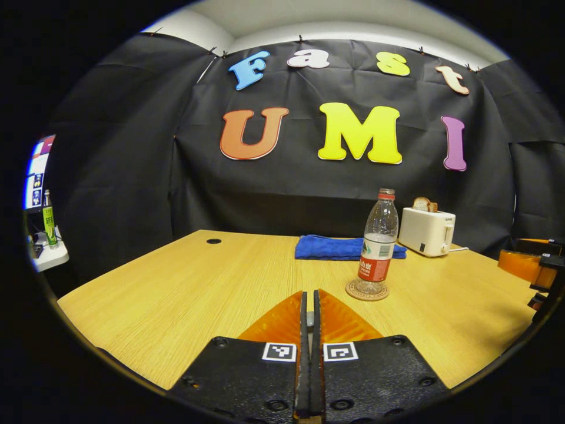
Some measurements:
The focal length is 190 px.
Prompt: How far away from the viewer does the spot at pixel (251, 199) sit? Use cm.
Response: 75.1 centimetres

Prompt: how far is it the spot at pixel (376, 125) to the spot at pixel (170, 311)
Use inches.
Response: 35.5 inches

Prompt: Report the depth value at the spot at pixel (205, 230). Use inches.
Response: 31.4 inches

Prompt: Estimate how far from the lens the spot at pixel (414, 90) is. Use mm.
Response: 544 millimetres

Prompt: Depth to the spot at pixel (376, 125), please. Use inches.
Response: 24.4 inches

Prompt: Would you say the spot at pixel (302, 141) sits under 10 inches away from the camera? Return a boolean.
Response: False

